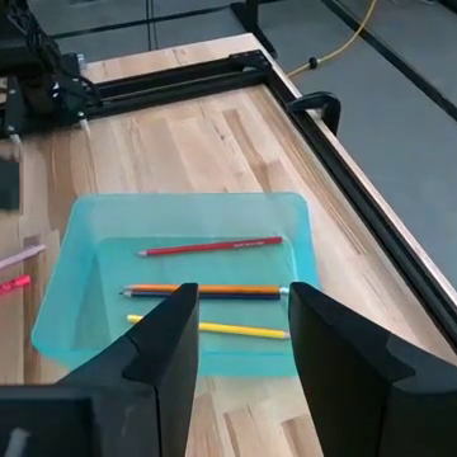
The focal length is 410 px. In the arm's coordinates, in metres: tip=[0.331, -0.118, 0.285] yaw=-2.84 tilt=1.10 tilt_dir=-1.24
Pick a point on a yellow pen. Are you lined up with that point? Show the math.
Yellow pen: pixel (273, 334)
Spot straight below the gripper: below the image
Offset right in the image ≈ 0.039 m
Offset up in the image ≈ 0.144 m
Image right, in the arm's axes = (cos(yaw), sin(yaw)) = (cos(-2.84), sin(-2.84)) = (-0.955, -0.297)
Image up, in the arm's axes = (-sin(yaw), cos(yaw)) = (0.297, -0.955)
Move = offset right × image right + offset up × image up = 0.039 × (-0.955, -0.297) + 0.144 × (0.297, -0.955) = (0.006, -0.149) m
Goal = tip + move = (0.331, -0.118) + (0.006, -0.149) = (0.337, -0.267) m
Distance to move = √(0.006² + (-0.149)²) = 0.149 m
Lined up (within 0.02 m)? 0.149 ≥ 0.02, so no
